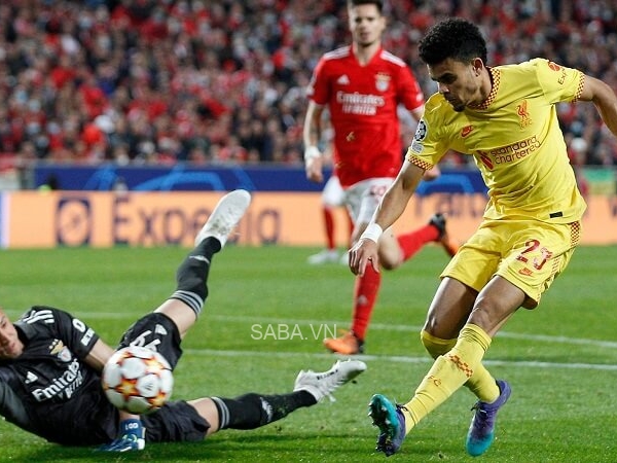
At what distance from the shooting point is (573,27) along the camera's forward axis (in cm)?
7004

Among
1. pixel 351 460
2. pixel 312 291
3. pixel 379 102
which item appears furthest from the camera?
pixel 312 291

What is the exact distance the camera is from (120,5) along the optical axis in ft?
201

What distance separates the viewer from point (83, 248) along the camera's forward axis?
45759mm

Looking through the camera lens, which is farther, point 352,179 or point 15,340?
point 352,179

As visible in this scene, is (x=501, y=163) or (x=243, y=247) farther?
(x=243, y=247)

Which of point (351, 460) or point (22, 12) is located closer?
point (351, 460)

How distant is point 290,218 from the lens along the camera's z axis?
49030 millimetres

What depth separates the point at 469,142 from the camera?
12.7m

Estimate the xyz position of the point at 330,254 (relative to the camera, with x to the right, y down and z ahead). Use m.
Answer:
(0.34, 0.35, 39.72)

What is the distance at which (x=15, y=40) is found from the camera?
56.4 meters

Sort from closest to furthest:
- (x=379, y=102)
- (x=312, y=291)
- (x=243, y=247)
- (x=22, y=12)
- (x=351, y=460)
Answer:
(x=351, y=460)
(x=379, y=102)
(x=312, y=291)
(x=243, y=247)
(x=22, y=12)

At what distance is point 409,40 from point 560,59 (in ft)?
17.5

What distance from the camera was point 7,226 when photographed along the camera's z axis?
4650 cm

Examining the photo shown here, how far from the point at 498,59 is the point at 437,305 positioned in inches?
2086

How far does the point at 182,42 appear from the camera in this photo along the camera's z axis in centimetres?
5964

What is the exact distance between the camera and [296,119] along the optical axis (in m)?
57.3

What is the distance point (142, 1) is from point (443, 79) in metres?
49.9

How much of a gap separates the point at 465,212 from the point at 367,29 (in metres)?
29.3

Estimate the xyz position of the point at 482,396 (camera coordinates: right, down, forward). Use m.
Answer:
(0.81, 0.77, 12.08)

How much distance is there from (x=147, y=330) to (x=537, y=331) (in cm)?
977

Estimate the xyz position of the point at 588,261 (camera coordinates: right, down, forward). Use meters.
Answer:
(4.32, 0.47, 40.12)

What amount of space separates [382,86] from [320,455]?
8.94 m
